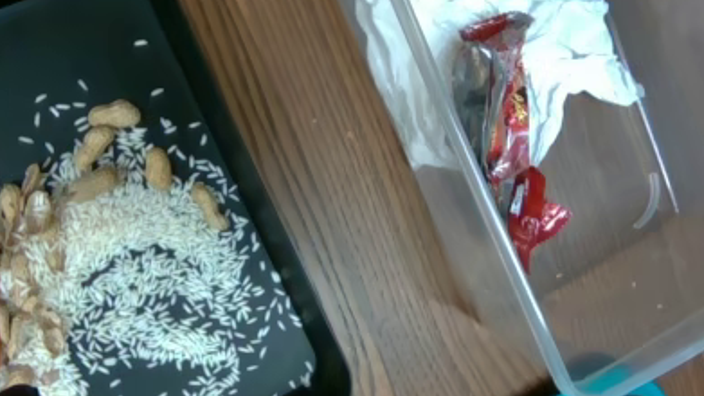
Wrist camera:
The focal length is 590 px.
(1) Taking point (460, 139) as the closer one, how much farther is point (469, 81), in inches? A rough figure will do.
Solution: 2
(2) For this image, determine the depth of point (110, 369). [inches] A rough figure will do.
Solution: 12
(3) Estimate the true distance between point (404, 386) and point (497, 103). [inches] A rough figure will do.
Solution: 7
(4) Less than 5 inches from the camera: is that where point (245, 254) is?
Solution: No.
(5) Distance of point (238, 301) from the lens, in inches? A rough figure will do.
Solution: 13
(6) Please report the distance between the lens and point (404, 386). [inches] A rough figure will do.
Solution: 14
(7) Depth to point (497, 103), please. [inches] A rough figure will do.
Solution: 12
